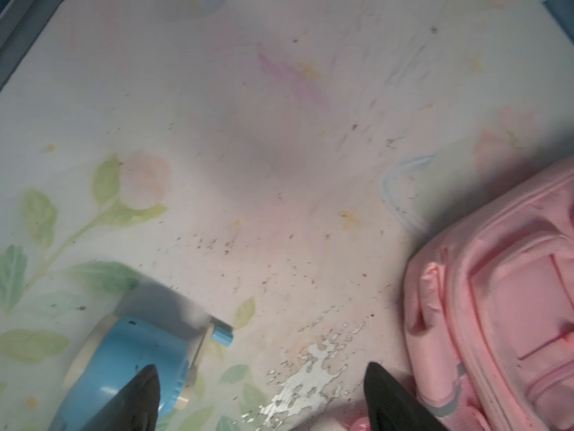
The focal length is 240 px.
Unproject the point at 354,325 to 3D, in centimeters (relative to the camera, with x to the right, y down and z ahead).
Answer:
(6.7, 10.7, 25.0)

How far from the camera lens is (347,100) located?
0.256 metres

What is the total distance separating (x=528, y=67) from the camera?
1.098ft

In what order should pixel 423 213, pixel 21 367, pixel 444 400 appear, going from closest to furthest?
pixel 21 367 < pixel 444 400 < pixel 423 213

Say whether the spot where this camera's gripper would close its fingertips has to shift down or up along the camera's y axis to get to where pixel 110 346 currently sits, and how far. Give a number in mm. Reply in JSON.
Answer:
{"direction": "down", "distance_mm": 21}

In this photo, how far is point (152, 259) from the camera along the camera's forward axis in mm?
191

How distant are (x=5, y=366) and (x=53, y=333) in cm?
4.0

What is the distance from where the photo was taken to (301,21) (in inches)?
9.54

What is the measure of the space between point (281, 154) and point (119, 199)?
0.145 m

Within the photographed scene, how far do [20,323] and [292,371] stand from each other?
232 millimetres

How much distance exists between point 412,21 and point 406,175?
5.80 inches

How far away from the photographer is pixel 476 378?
23.4 cm

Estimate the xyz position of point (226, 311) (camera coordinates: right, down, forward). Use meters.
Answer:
(-0.056, 0.082, 0.210)

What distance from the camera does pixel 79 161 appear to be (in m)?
0.177

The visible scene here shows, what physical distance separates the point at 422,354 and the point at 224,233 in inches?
8.02

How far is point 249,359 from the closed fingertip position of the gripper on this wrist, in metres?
0.145

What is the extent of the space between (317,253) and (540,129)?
31.7cm

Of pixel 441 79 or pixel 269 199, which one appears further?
pixel 441 79

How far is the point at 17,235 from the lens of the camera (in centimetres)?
16.1

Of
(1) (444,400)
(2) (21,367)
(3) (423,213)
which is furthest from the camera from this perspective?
(3) (423,213)

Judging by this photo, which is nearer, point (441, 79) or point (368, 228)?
point (368, 228)

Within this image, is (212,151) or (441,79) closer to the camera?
(212,151)

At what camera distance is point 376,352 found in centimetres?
25.8

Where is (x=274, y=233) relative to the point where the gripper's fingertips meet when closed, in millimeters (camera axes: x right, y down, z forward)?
(-2, -41, 138)

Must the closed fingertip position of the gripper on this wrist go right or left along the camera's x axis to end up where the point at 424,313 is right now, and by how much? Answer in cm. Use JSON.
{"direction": "right", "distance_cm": 13.5}

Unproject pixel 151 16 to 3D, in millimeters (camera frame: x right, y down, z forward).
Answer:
(-113, -152, 200)

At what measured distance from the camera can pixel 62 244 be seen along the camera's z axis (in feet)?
0.558
